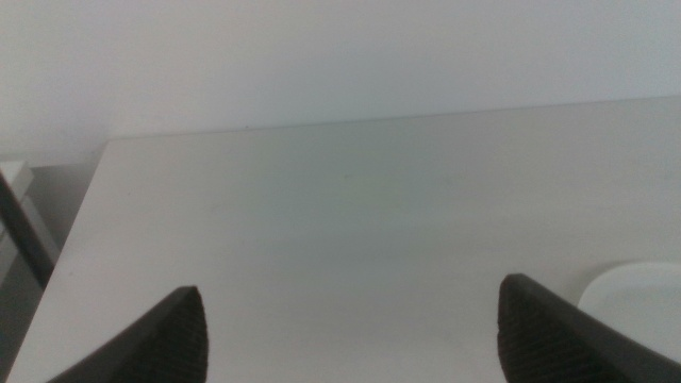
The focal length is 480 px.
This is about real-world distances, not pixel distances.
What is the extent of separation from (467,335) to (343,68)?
36.7 centimetres

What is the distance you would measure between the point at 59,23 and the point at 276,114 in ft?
0.876

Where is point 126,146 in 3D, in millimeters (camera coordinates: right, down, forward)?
(-275, -58, 622)

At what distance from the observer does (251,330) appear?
39.8 cm

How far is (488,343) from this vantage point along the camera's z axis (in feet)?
1.264

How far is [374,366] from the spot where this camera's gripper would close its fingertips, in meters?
0.273

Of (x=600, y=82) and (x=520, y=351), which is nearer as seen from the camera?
(x=520, y=351)

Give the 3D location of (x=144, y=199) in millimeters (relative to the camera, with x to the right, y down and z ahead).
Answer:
(-216, 9, 534)

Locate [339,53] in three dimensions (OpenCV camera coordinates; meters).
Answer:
(0.000, -0.173, 0.604)

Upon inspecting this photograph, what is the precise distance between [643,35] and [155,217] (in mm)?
644

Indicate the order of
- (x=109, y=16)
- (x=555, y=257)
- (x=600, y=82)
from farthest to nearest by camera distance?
1. (x=600, y=82)
2. (x=109, y=16)
3. (x=555, y=257)

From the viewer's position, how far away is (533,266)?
0.452 metres

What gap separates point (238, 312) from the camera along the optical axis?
41.3 centimetres

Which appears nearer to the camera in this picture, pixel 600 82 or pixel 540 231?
pixel 540 231

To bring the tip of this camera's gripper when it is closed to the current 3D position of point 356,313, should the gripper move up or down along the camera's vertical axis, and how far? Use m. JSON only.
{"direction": "down", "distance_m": 0.072}

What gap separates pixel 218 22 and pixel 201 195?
0.204m

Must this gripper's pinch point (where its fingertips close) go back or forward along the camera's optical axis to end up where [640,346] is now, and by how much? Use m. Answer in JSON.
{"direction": "back", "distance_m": 0.036}

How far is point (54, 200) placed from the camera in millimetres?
684

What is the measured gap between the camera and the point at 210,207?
52.2 cm

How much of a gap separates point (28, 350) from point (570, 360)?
0.423m

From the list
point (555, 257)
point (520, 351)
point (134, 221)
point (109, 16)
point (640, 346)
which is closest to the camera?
point (640, 346)

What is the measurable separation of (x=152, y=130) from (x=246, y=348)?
367mm

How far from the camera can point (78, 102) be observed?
603mm

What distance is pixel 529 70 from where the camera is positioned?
645 mm

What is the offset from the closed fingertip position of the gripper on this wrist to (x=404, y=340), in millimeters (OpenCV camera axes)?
(48, 89, 269)

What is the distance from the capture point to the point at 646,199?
53.0 cm

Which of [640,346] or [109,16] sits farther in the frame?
[109,16]
